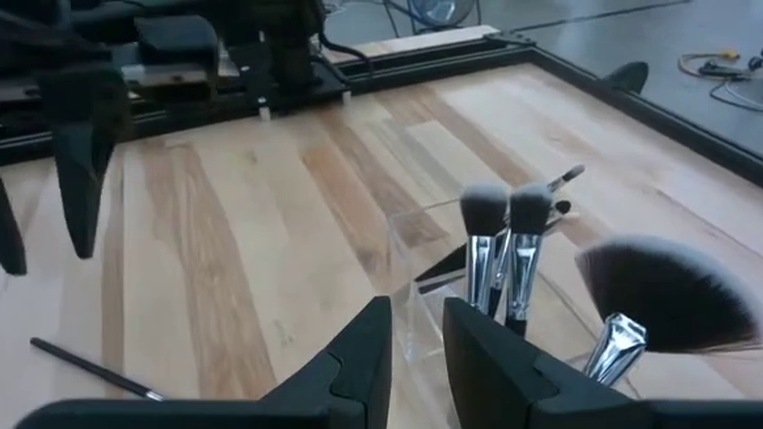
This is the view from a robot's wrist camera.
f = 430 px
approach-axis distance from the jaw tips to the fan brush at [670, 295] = 0.05 metres
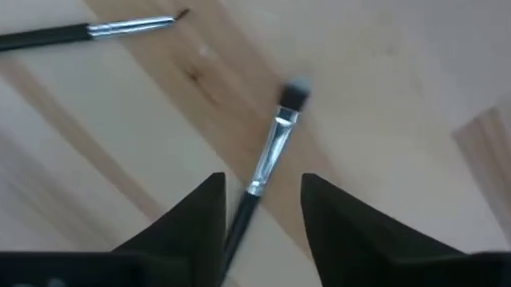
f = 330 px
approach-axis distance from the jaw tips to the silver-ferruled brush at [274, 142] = 0.03 metres
